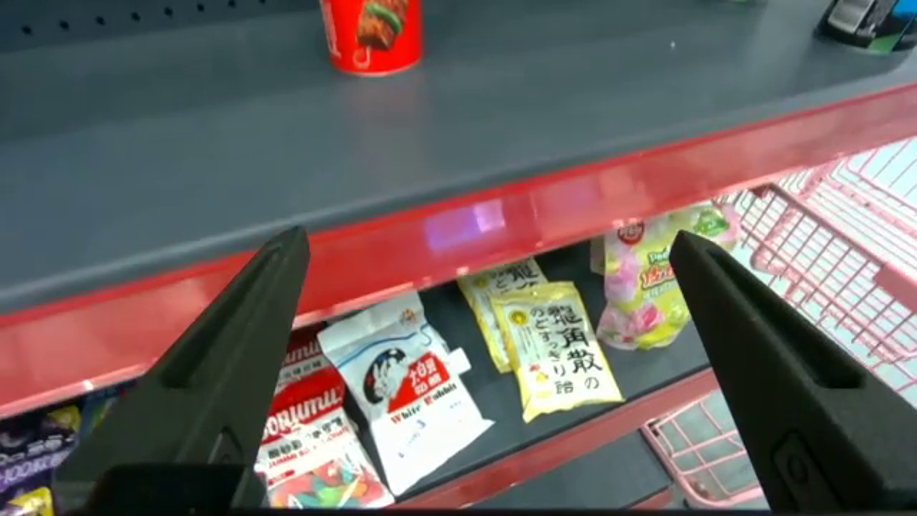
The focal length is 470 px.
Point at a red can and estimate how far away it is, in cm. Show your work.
Pixel: (370, 26)
Opposite edges: (327, 37), (420, 37)
Apparent size = 420 - 327 = 93 px
Physical size ≈ 6.4 cm
Distance from the camera = focal length × physical size / apparent size = 470 × 6.4 / 93 = 32.3 cm
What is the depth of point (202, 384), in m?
0.079
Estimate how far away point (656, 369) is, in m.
0.643
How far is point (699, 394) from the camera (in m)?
0.659
